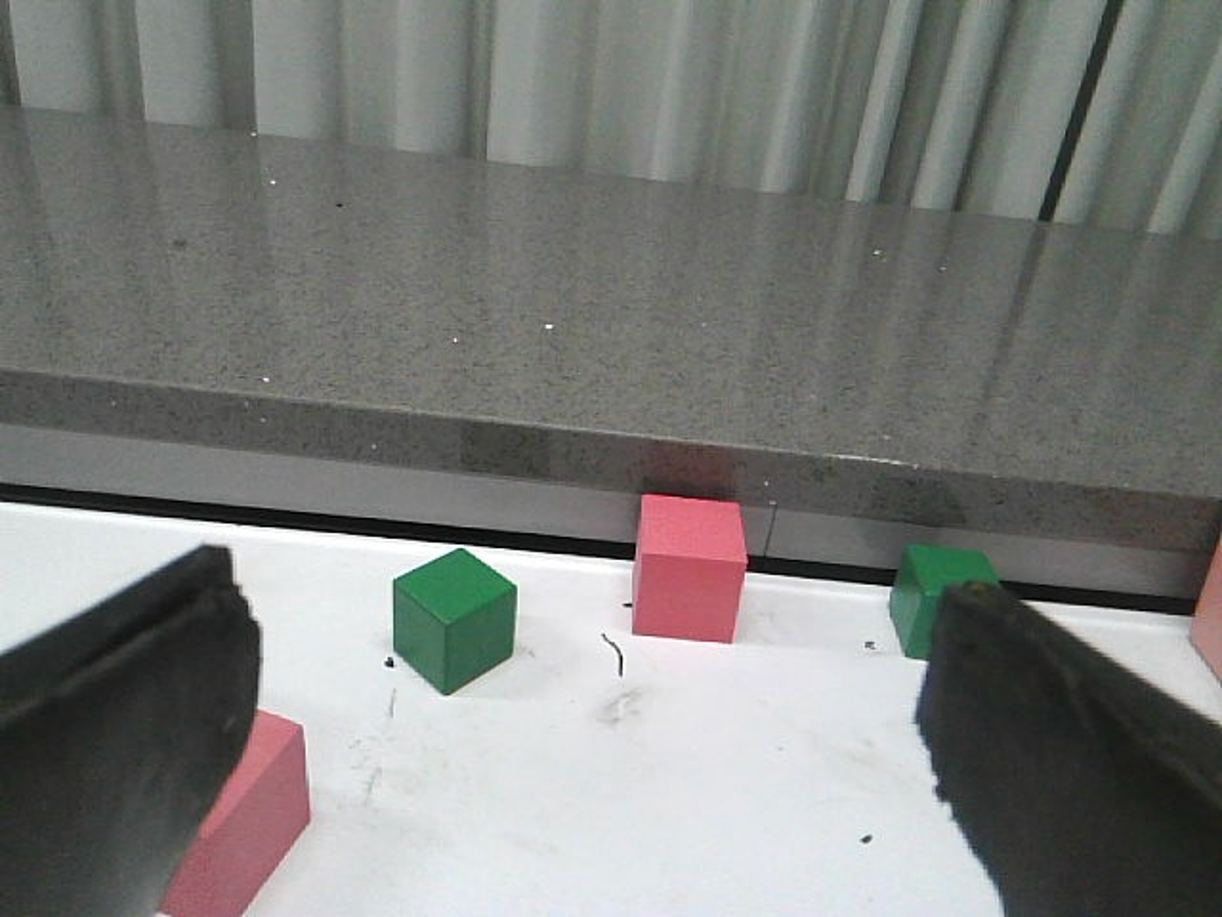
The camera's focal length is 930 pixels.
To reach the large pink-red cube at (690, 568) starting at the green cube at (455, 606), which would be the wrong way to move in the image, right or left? left
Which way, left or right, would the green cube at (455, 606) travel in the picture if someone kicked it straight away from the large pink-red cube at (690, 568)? left
